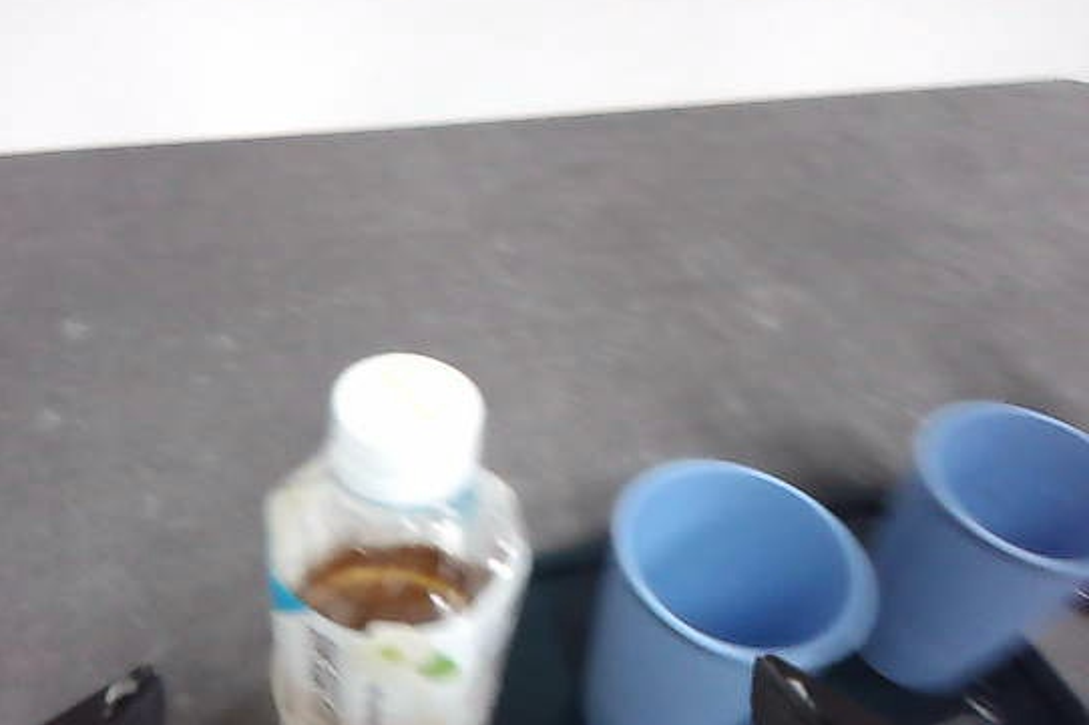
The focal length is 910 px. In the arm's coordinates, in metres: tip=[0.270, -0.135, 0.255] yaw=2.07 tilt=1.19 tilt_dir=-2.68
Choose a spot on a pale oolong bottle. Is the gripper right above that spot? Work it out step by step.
Pale oolong bottle: at (398, 557)
Where the gripper would land: below the image
Error right in the image ≈ -0.011 m
Error up in the image ≈ 0.062 m
Image right, in the arm's axes = (cos(yaw), sin(yaw)) = (cos(2.07), sin(2.07)) = (-0.479, 0.878)
Image up, in the arm's axes = (-sin(yaw), cos(yaw)) = (-0.878, -0.479)
Move = error right × image right + error up × image up = -0.011 × (-0.479, 0.878) + 0.062 × (-0.878, -0.479) = (-0.049, -0.039) m
Goal = tip + move = (0.270, -0.135) + (-0.049, -0.039) = (0.221, -0.174) m
Distance to move = √((-0.049)² + (-0.039)²) = 0.063 m
Lined up (within 0.02 m)? 0.063 ≥ 0.02, so no
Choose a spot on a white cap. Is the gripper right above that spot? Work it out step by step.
White cap: at (408, 416)
Where the gripper would land: below the image
Error right in the image ≈ -0.011 m
Error up in the image ≈ 0.074 m
Image right, in the arm's axes = (cos(yaw), sin(yaw)) = (cos(2.07), sin(2.07)) = (-0.479, 0.878)
Image up, in the arm's axes = (-sin(yaw), cos(yaw)) = (-0.878, -0.479)
Move = error right × image right + error up × image up = -0.011 × (-0.479, 0.878) + 0.074 × (-0.878, -0.479) = (-0.060, -0.045) m
Goal = tip + move = (0.270, -0.135) + (-0.060, -0.045) = (0.210, -0.180) m
Distance to move = √((-0.060)² + (-0.045)²) = 0.075 m
Lined up (within 0.02 m)? 0.075 ≥ 0.02, so no
